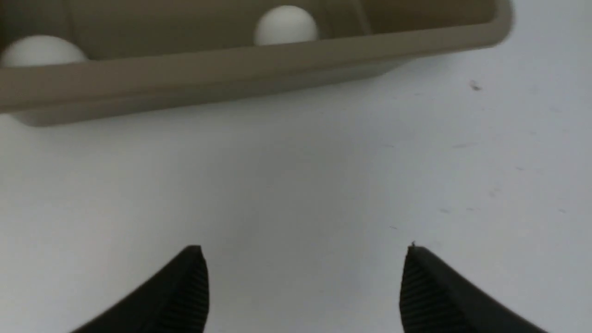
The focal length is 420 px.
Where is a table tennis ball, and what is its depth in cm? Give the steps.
Location: (286, 26)
Edge pixels: (256, 26), (315, 22)
Apparent size = √((315 - 256)² + (26 - 22)²) = 59 px
Physical size ≈ 3.4 cm
Distance = focal length × physical size / apparent size = 420 × 3.4 / 59 = 24.2 cm
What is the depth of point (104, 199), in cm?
20.3
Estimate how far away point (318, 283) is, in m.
0.24
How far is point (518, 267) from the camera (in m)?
0.33
